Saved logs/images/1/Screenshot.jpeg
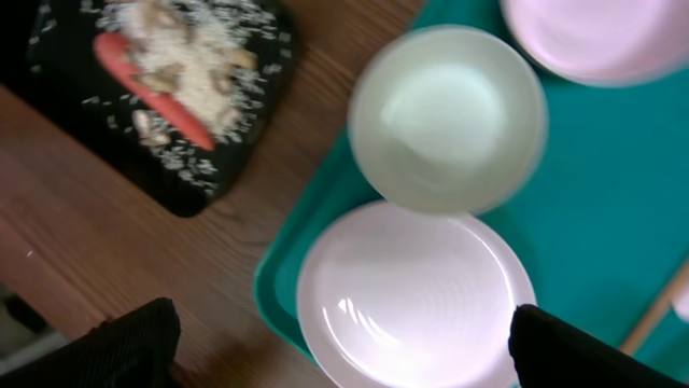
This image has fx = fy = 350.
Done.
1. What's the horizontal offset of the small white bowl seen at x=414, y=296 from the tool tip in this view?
Around 58 mm to the right.
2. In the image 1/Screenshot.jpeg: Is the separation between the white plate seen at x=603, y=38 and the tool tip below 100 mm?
No.
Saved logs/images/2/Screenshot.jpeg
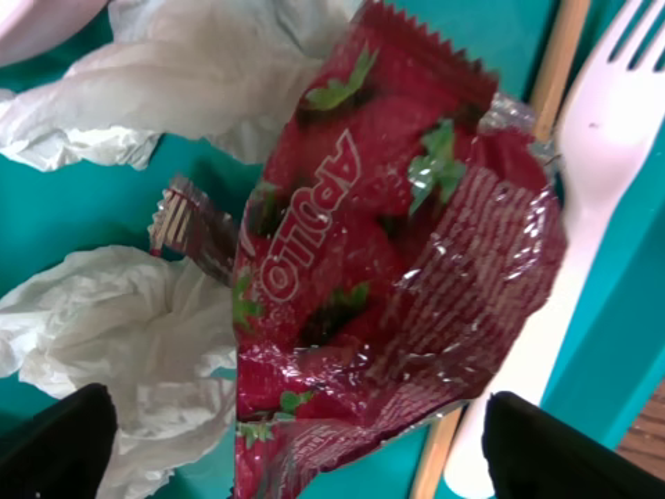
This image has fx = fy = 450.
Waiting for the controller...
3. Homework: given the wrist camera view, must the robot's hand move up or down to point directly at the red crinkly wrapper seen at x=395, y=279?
Up in the wrist-cam view.
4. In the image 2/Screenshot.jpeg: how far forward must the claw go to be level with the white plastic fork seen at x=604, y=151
42 mm or so.
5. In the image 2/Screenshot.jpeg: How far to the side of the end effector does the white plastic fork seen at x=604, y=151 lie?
Roughly 78 mm to the right for the white plastic fork seen at x=604, y=151.
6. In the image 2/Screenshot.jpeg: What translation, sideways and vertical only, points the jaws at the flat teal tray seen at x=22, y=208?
82 mm to the left and 25 mm up should do it.
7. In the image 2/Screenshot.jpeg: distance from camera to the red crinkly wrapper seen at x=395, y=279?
I'd estimate 75 mm.
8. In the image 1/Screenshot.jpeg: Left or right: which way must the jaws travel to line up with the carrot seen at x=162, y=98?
It's left for the carrot seen at x=162, y=98.
